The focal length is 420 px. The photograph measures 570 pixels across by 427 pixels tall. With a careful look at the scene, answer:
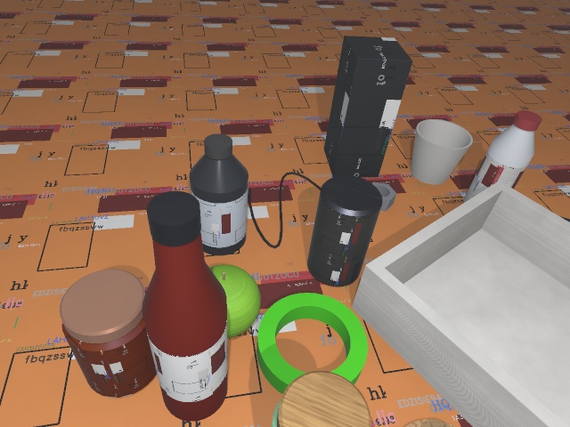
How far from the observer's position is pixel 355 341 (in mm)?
426

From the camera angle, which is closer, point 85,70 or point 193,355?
point 193,355

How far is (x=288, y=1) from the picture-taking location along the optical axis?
129.4 cm

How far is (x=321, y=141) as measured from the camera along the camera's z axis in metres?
0.734

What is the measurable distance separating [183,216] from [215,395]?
20.0 cm

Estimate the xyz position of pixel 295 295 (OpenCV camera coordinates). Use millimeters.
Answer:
(11, 89, 460)

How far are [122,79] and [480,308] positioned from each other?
29.40 inches

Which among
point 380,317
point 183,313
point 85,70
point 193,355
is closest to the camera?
point 183,313

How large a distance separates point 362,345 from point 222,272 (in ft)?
0.518

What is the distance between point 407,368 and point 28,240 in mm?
462

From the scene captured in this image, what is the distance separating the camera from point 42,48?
90.7 cm

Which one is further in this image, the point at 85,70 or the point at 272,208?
the point at 85,70

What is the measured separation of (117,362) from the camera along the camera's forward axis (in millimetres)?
344

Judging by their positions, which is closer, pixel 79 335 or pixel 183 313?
pixel 183 313

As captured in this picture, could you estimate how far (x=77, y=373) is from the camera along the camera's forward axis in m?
0.402

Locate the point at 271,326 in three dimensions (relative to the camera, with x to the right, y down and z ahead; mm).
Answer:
(-14, 114, 430)

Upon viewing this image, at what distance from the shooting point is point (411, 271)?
505 millimetres

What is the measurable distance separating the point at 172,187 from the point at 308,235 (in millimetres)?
210

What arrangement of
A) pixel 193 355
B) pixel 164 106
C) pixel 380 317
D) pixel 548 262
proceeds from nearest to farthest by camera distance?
pixel 193 355 → pixel 380 317 → pixel 548 262 → pixel 164 106

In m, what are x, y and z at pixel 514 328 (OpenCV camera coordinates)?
(0.259, 0.130, 0.479)

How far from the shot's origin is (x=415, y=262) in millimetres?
493

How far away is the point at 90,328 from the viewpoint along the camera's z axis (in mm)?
319

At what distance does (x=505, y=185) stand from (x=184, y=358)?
1.522ft
